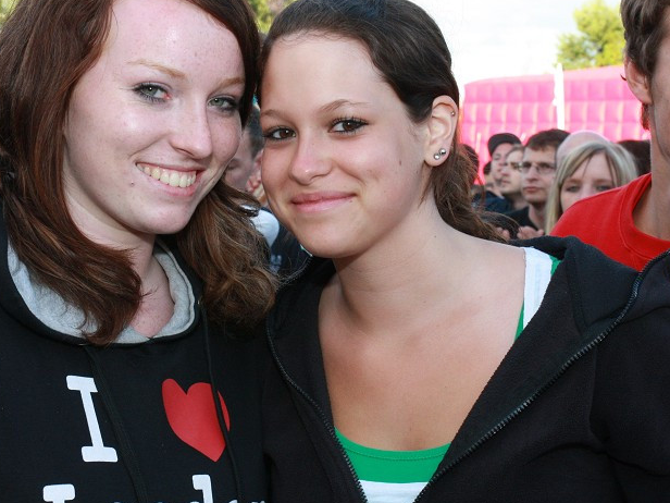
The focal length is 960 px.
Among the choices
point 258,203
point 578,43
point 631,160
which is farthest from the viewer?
point 578,43

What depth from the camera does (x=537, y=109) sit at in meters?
16.1

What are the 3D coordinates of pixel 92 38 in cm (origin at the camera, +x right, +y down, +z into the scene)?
(-54, -48, 214)

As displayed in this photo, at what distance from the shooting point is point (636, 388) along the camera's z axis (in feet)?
6.88

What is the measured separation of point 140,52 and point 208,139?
252mm

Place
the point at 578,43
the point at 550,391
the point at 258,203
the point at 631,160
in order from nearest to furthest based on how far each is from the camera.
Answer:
the point at 550,391
the point at 258,203
the point at 631,160
the point at 578,43

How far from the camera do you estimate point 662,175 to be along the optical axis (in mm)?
3075

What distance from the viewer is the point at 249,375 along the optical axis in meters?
2.47

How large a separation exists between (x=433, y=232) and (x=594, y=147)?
414cm

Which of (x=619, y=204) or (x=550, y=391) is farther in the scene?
(x=619, y=204)

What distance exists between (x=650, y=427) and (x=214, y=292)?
109cm

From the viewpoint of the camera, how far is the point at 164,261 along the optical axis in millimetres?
2584

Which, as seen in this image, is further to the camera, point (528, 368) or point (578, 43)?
point (578, 43)

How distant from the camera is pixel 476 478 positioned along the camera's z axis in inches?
83.7

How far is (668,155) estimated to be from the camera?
3030 mm

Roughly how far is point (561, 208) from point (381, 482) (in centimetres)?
440

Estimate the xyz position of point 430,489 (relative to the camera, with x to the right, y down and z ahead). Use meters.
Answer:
(0.21, 0.53, 2.13)

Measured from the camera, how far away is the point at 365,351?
2498 mm

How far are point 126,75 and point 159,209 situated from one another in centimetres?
32

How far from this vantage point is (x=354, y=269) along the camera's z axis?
2.48 m

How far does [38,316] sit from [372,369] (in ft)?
2.81

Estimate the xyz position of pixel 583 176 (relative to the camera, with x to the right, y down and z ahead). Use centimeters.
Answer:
(157, -47, 621)
